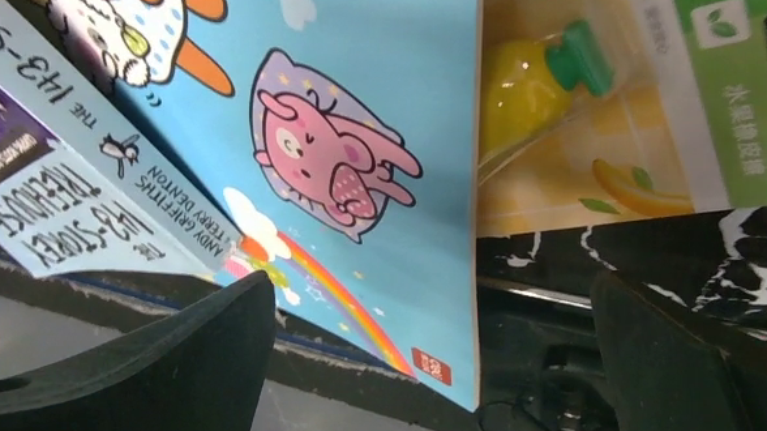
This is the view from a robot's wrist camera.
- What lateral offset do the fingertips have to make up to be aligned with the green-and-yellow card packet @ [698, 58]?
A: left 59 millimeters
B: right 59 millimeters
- B
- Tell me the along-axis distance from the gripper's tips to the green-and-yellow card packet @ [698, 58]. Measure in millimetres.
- 12 millimeters
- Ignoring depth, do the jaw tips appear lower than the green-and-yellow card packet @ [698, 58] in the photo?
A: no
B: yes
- B
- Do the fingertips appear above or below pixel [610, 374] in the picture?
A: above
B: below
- A
